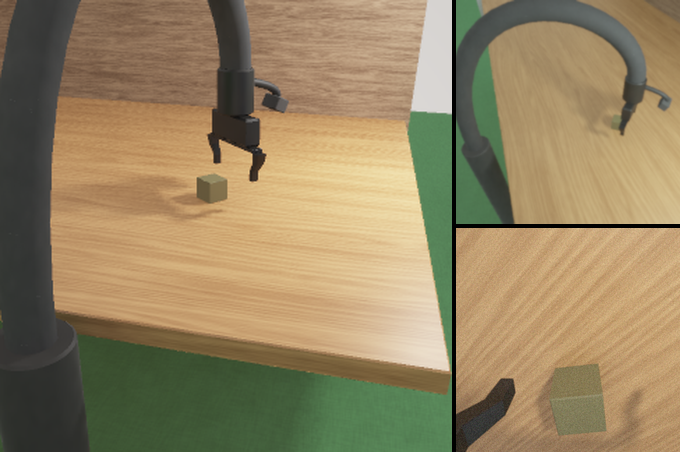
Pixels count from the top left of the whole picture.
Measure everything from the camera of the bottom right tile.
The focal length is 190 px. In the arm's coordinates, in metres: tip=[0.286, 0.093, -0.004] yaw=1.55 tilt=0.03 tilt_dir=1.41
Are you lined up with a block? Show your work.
Block: pixel (577, 400)
Spot straight below the gripper: (596, 347)
Gap right in the image: about -0.016 m
Gap up in the image: about -0.020 m
Image right, in the arm's axes = (cos(yaw), sin(yaw)) = (cos(1.55), sin(1.55)) = (0.021, 1.000)
Image up, in the arm's axes = (-sin(yaw), cos(yaw)) = (-1.000, 0.021)
Move = gap right * image right + gap up * image up = -0.016 * (0.021, 1.000) + (-0.020) * (-1.000, 0.021) = (0.020, -0.016) m
New position = tip + move = (0.286, 0.093) + (0.020, -0.016) = (0.306, 0.077) m
Distance to move = sqrt(0.020^2 + (-0.016)^2) = 0.026 m
Lined up (within 0.02 m)? 0.026 >= 0.02, so no
